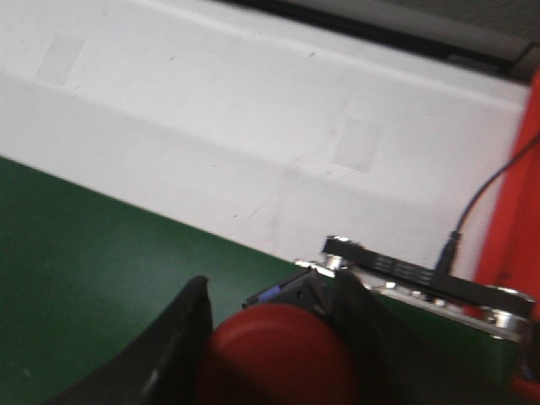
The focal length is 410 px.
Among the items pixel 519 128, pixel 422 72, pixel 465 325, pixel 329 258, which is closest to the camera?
pixel 465 325

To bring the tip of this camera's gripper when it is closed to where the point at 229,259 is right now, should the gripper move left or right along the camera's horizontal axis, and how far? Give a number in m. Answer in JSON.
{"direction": "left", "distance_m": 0.025}

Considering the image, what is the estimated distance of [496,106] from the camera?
0.323 m

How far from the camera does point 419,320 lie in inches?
8.69

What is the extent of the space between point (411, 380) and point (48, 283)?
9.49 inches

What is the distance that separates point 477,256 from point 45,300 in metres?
0.281

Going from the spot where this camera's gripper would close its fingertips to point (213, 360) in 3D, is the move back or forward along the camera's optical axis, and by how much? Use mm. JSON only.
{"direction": "back", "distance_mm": 28}

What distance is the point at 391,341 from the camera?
0.252 feet

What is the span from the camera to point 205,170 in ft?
1.093

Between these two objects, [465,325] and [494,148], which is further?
[494,148]

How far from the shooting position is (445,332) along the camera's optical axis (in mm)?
218

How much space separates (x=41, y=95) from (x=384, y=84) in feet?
0.967

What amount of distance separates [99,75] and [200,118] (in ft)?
0.339

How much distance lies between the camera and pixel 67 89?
368 millimetres

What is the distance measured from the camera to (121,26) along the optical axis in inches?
15.00

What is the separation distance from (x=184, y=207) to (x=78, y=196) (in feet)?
0.275

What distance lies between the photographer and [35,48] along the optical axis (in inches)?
15.13

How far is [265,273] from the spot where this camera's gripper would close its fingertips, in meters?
0.120

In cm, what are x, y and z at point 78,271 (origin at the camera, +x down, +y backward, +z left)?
(4.7, -24.9, 11.2)

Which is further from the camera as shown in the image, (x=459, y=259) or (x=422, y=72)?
(x=422, y=72)

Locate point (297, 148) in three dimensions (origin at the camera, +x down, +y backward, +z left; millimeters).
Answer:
(-35, -332, -24)

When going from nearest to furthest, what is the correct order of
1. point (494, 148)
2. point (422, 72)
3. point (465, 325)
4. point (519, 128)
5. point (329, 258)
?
point (465, 325), point (329, 258), point (519, 128), point (494, 148), point (422, 72)

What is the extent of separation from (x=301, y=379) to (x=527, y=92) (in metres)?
0.327

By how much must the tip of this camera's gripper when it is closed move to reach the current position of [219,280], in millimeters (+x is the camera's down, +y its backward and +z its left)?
(18, -121, 30)

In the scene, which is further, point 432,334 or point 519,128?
point 519,128

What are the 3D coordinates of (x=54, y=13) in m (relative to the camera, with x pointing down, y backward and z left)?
(-0.168, -0.393, 0.200)

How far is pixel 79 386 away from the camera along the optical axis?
66 mm
